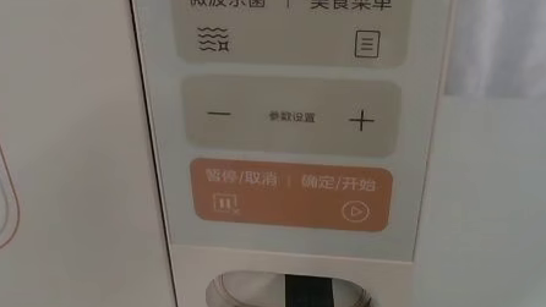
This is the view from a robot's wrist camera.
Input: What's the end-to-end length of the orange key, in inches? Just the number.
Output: 2.3
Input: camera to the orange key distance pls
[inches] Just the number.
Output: 5.6
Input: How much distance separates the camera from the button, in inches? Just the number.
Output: 6.5
